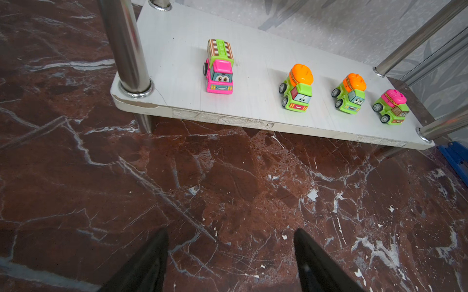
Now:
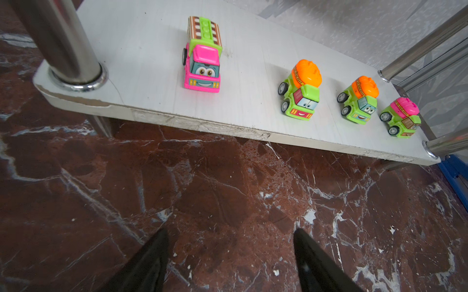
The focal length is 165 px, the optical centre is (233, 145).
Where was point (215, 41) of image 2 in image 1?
[228, 56]
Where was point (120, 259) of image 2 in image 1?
[164, 220]
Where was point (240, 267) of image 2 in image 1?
[254, 231]
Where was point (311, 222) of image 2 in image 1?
[313, 199]
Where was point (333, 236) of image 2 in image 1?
[334, 211]
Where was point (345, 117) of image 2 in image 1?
[338, 108]
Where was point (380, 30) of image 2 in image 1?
[375, 30]
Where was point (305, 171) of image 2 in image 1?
[307, 158]
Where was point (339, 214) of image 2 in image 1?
[340, 194]
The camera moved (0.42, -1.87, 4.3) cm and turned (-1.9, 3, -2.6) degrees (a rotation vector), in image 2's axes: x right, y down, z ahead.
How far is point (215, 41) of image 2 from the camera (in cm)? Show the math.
Same point in image 1: (228, 56)
Lens distortion: small, but non-square pixels can throw off triangulation
Depth: about 12.8 cm
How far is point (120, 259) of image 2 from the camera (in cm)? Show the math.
Same point in image 1: (164, 220)
Lens distortion: small, but non-square pixels can throw off triangulation
Depth: about 12.8 cm
